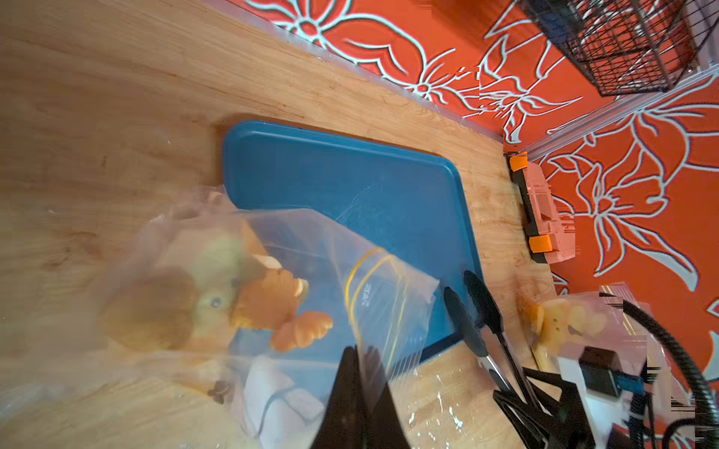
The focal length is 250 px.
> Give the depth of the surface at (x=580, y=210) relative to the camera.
66.1 centimeters
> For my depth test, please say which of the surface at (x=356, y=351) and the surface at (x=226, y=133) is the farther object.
The surface at (x=226, y=133)
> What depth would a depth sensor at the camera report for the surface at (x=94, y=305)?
16.5 centimeters
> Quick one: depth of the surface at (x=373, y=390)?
7.3 centimeters
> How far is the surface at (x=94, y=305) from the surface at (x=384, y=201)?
28.2 centimeters
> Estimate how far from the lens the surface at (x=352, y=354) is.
8.8 centimeters
